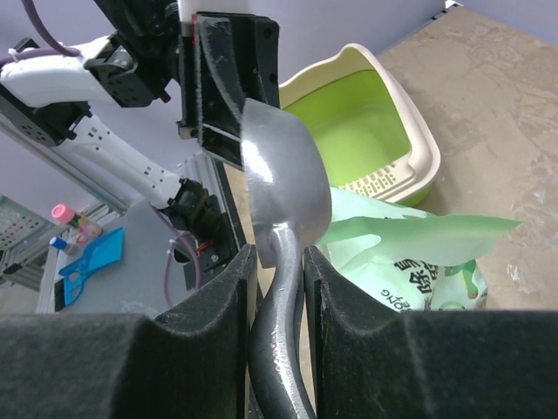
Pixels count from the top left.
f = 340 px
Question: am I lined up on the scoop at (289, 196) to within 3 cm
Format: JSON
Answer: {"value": true}

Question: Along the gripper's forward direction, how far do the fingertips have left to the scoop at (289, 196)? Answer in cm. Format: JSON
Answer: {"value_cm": 2.2}

